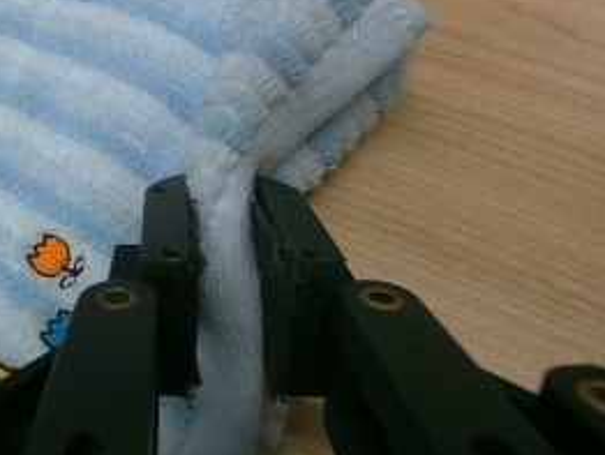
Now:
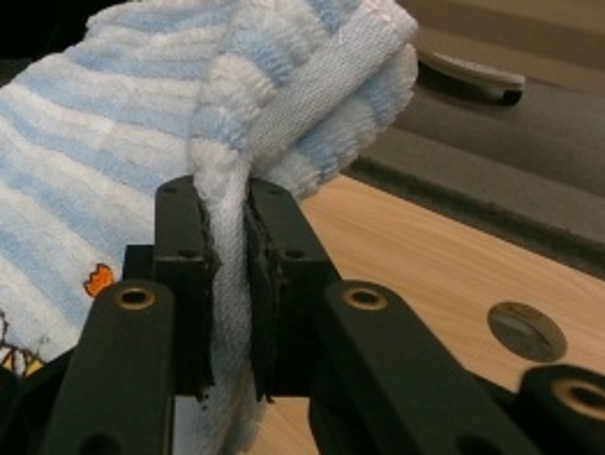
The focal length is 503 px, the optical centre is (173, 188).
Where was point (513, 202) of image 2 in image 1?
out of view
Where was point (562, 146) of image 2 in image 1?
out of view
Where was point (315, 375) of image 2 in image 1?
on the gripper
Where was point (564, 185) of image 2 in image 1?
out of view
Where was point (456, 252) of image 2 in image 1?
out of view
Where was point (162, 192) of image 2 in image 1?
moved
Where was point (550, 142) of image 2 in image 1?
out of view
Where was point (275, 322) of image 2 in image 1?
on the gripper
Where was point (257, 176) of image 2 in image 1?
moved
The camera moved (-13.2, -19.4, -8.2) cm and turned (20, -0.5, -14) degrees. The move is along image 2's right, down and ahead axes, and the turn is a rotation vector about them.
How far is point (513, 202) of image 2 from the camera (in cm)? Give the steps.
In image 1: out of view, so can't triangulate
Depth by eye ≈ 127.7 cm
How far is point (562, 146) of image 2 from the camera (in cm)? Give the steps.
In image 1: out of view, so can't triangulate
Depth by eye ≈ 143.6 cm
